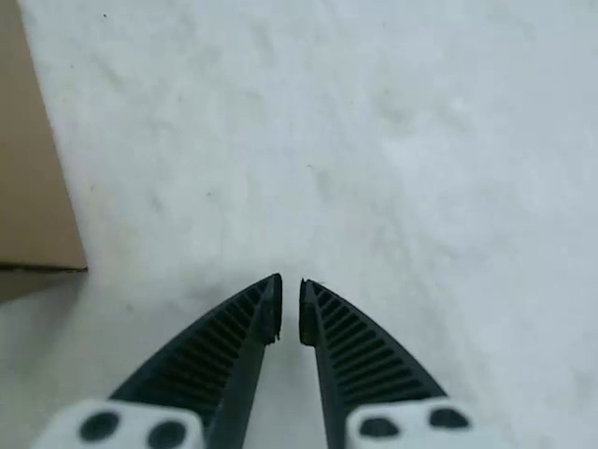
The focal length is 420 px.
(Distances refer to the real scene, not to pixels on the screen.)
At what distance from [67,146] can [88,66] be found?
0.119 feet

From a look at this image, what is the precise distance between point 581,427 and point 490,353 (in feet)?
0.154

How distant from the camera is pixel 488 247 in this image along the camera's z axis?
179 millimetres

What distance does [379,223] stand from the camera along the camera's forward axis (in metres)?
0.179

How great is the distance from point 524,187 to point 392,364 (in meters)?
0.126

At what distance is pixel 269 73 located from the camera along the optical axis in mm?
185

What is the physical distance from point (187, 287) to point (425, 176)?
0.364ft

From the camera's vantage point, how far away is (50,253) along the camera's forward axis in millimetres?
145

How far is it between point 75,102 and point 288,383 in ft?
0.488

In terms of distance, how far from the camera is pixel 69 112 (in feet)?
0.601

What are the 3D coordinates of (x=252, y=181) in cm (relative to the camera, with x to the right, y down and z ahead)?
(-1.7, -1.6, 17.9)

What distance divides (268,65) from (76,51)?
0.276 ft

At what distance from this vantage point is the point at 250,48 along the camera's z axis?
18.5 cm

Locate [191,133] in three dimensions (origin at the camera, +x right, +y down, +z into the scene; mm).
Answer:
(-44, -37, 183)

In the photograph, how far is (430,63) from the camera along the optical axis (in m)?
0.189

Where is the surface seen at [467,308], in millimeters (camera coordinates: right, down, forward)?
(72, 37, 176)

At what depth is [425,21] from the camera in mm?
192

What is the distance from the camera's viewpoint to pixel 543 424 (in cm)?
17.0
